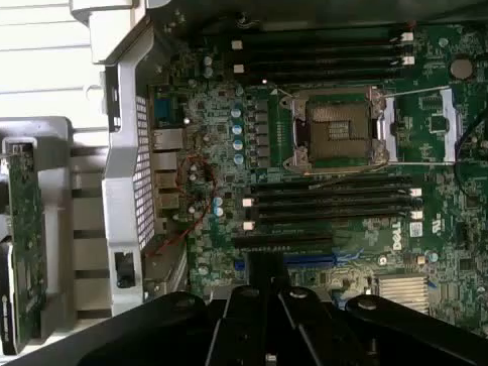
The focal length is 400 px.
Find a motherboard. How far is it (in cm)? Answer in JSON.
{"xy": [306, 144], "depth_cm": 35.9}
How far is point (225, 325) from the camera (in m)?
0.090
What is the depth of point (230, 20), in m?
0.313
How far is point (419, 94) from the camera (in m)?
0.362
